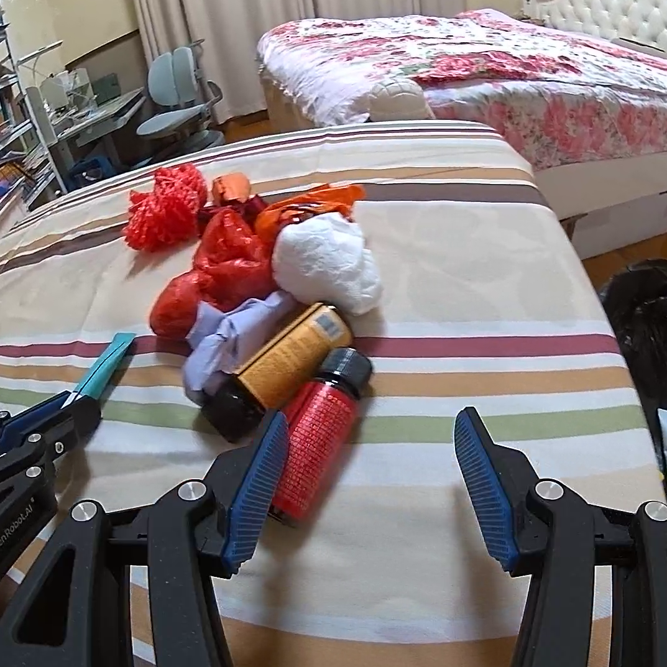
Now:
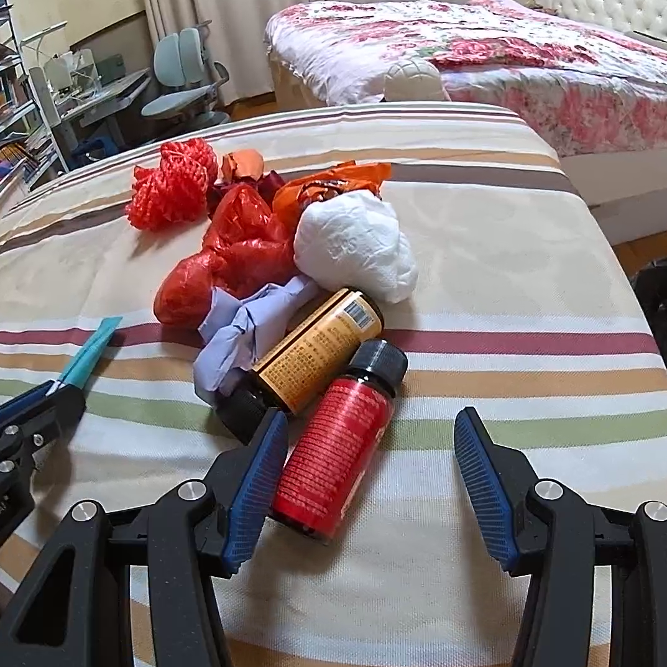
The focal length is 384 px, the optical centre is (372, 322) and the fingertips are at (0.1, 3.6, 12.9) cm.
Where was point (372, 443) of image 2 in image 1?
[339, 438]
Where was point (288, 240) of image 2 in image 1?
[268, 259]
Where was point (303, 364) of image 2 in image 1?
[278, 369]
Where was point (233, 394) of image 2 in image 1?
[217, 394]
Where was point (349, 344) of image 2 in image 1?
[319, 351]
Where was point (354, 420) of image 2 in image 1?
[323, 418]
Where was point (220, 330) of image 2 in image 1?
[205, 338]
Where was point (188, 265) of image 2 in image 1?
[179, 283]
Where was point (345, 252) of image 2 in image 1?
[316, 270]
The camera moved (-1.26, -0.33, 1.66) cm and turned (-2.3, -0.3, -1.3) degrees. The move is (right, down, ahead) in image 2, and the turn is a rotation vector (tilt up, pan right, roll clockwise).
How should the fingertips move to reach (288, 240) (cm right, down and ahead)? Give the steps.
Match in image 1: (268, 259)
Lens distortion: too large to triangulate
Depth by eye ≈ 16.8 cm
Right of the camera ≈ -3.8 cm
Down from the camera ≈ -3.7 cm
From the fingertips = (right, down, depth) - fingertips = (-3.8, -3.7, 16.8) - (0.1, 3.6, 12.9) = (-3.9, -7.3, 3.9) cm
Between the fingers? no
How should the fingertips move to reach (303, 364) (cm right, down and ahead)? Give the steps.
Match in image 1: (278, 369)
Lens distortion: too large to triangulate
Depth by eye ≈ 12.8 cm
Right of the camera = (x - centre x) * depth / focal length = (303 - 372) * 12.8 / 384 = -2.3 cm
Down from the camera = (y - centre y) * depth / focal length = (364 - 322) * 12.8 / 384 = 1.4 cm
From the fingertips = (right, down, depth) - fingertips = (-2.3, 1.4, 12.8) - (0.1, 3.6, 12.9) = (-2.4, -2.2, -0.1) cm
Between the fingers? no
